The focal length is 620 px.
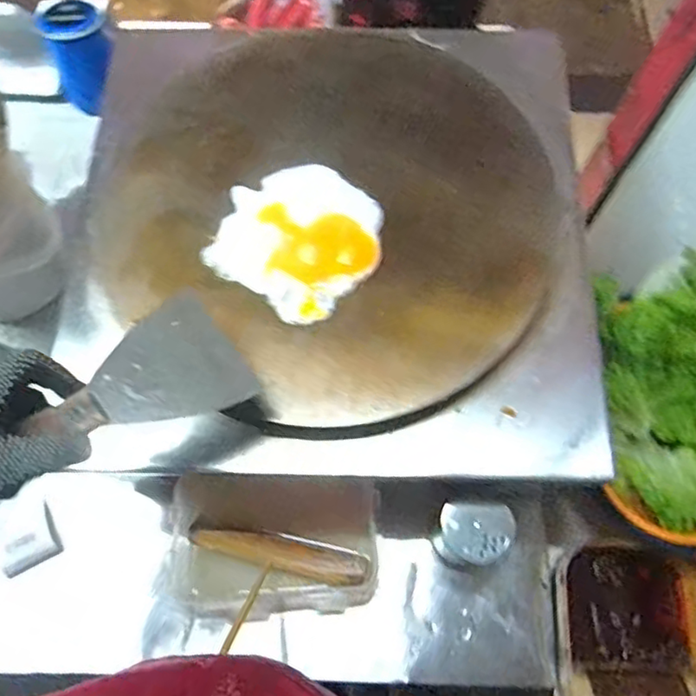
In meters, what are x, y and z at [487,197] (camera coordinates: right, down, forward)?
(0.122, -0.131, 0.542)

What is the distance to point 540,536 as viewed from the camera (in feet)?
2.084

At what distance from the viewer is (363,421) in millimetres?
474

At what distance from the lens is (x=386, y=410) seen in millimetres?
475

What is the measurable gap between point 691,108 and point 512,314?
389 millimetres

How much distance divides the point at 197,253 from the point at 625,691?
21.87 inches

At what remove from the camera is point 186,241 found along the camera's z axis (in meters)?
0.526

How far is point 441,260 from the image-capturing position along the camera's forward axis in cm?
51.5

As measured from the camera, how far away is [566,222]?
536 millimetres

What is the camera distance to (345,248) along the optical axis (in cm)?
51.4

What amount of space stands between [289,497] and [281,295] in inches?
8.67

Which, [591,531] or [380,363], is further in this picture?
[591,531]

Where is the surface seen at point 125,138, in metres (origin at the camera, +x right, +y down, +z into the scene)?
(-0.205, -0.194, 0.574)

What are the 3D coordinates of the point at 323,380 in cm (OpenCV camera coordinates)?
(-1.9, 2.5, 48.5)

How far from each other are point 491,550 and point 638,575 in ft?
0.652

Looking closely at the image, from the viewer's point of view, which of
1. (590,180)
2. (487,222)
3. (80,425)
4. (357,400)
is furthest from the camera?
(590,180)

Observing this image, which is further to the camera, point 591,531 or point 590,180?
point 590,180

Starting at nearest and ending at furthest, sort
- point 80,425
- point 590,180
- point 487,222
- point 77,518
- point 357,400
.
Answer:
1. point 80,425
2. point 357,400
3. point 487,222
4. point 77,518
5. point 590,180

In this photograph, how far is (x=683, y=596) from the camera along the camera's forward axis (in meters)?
0.616

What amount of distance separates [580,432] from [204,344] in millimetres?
303

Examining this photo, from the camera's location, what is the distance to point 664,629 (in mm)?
621

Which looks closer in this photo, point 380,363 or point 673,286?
point 380,363

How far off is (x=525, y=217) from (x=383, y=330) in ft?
0.532
